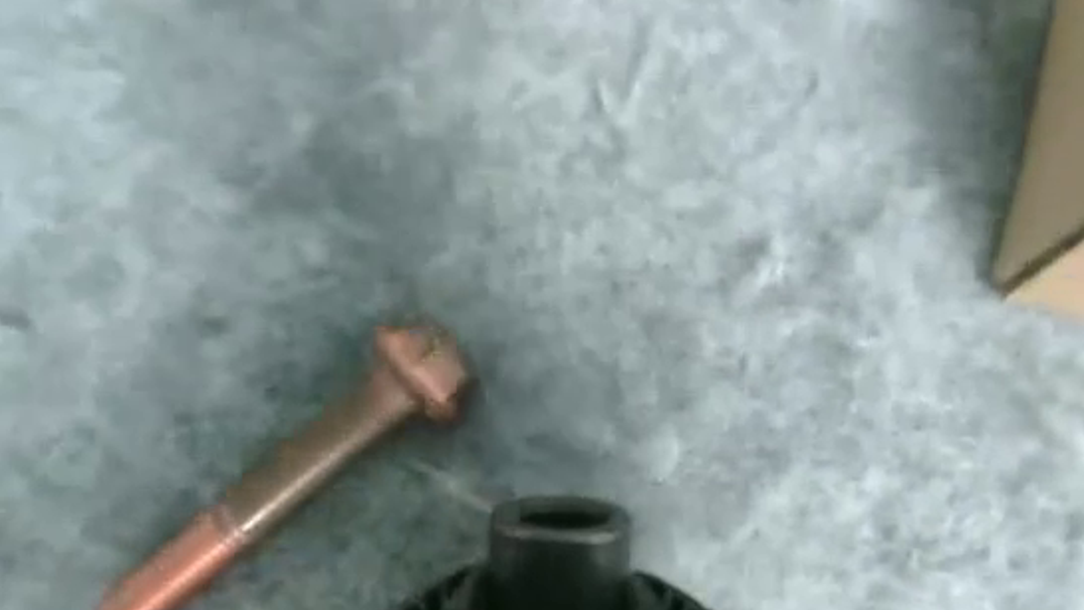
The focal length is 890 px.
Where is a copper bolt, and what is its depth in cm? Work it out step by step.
Pixel: (286, 485)
Endpoints: (113, 586), (455, 344)
Size in pixels = √((455 - 113)² + (586 - 344)²) = 419 px
Physical size ≈ 7.3 cm
Depth = focal length × physical size / size in pixels = 890 × 7.3 / 419 = 15.5 cm
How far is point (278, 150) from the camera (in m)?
0.166
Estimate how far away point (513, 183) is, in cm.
16.3
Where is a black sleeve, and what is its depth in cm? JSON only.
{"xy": [556, 545], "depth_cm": 11.3}
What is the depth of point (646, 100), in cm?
16.4
